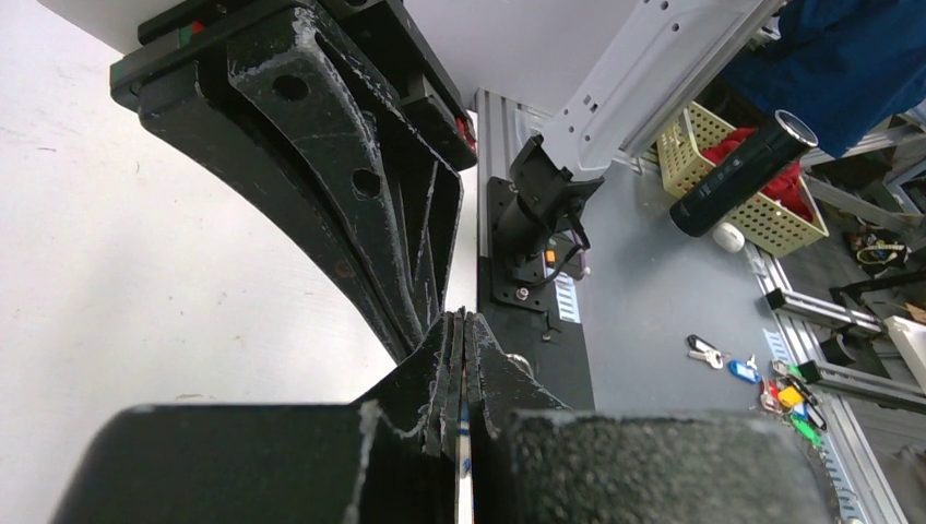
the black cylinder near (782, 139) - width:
64 mm
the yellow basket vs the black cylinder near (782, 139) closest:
the black cylinder
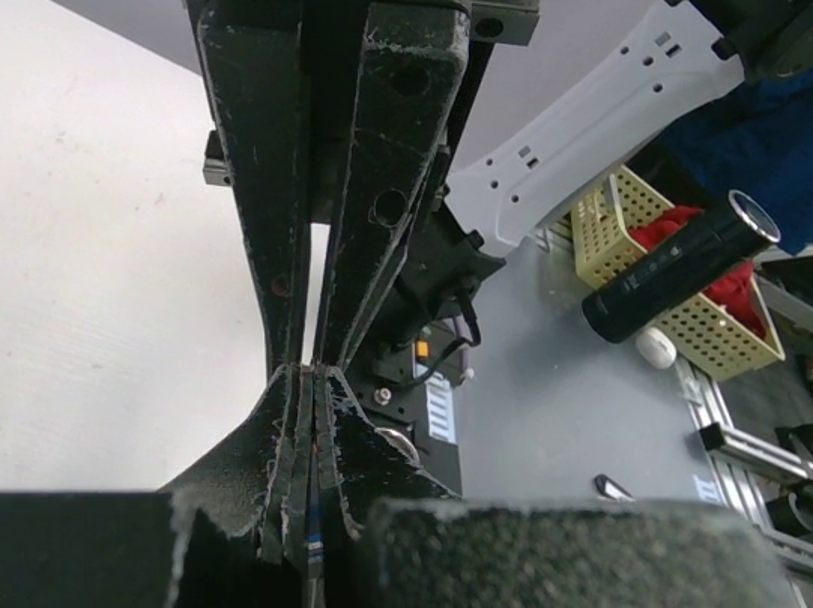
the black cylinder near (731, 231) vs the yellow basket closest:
the black cylinder
